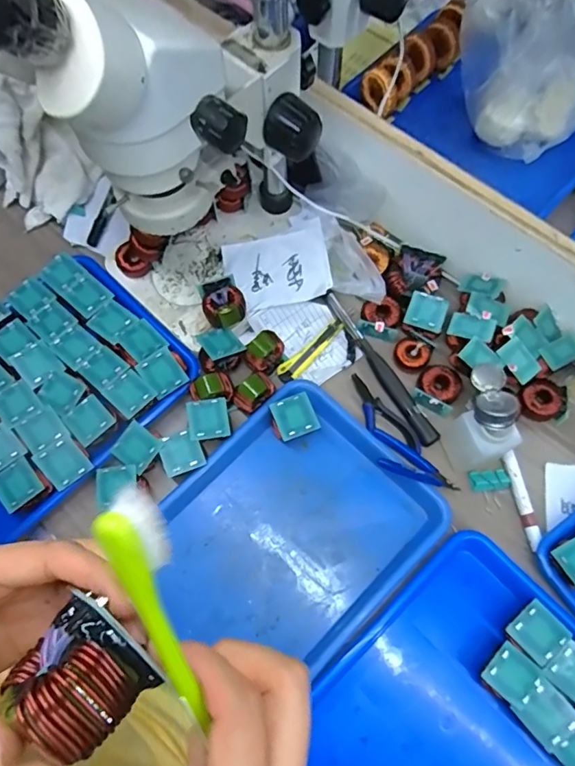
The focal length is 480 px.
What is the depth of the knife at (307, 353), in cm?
61.2
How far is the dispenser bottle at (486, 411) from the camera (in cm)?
53.0
